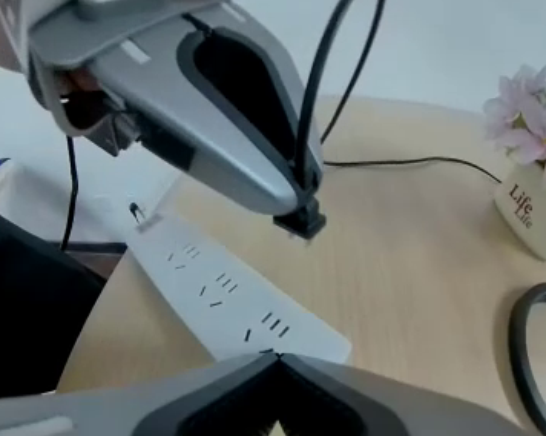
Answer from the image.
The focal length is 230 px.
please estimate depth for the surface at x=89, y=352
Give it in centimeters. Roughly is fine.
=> 14
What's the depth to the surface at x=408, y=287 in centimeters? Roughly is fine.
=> 16
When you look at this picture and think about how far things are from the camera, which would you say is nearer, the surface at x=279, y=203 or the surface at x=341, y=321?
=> surface at x=279, y=203
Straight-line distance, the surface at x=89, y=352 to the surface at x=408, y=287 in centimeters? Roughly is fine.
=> 26
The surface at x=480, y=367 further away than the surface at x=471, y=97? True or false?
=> False
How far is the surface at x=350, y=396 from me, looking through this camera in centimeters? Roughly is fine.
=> 6
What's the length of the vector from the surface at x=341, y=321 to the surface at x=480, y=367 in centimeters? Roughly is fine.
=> 11
